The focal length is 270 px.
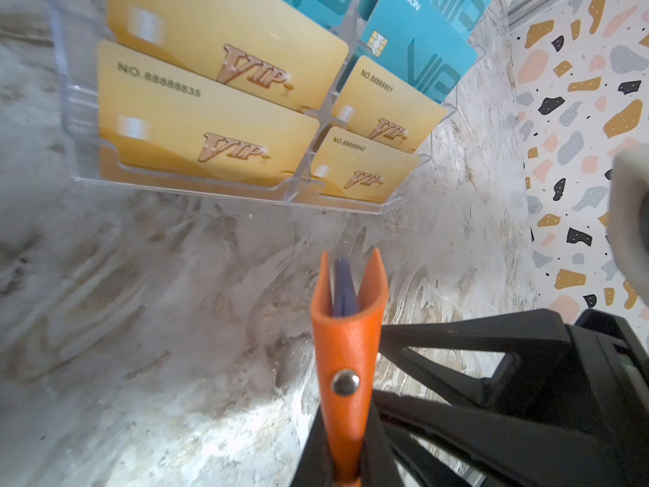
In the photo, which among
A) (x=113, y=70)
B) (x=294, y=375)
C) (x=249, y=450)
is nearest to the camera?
(x=113, y=70)

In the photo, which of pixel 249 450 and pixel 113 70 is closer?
pixel 113 70

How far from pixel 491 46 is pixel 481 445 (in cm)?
60.6

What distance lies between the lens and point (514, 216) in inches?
18.60

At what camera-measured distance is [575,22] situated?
1.740 ft

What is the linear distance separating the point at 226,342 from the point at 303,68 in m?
0.135

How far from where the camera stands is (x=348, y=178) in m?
0.187

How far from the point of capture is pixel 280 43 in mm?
120

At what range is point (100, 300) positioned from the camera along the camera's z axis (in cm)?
12.3

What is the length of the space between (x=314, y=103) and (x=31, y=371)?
15.8 centimetres

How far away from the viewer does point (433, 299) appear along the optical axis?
0.920 ft

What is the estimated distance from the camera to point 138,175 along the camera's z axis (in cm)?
13.2

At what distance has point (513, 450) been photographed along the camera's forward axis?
0.073 meters

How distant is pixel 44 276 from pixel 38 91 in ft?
0.226

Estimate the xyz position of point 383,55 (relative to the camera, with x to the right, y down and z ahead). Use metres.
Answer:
(0.033, -0.095, 0.150)

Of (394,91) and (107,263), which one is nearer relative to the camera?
(107,263)

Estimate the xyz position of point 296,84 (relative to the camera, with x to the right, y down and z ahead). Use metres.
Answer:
(-0.013, -0.071, 0.135)

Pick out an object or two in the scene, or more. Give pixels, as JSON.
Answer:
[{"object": "clear tiered stand", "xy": [221, 192]}]
